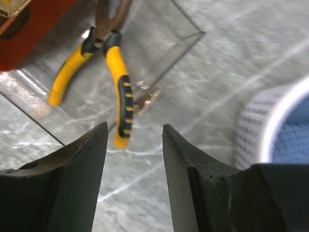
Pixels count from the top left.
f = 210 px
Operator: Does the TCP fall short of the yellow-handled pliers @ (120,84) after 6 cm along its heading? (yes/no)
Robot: No
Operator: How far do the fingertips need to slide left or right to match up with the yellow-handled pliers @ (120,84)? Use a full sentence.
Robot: The off-center distance of the yellow-handled pliers @ (120,84) from the gripper centerline is 0.5 in to the left.
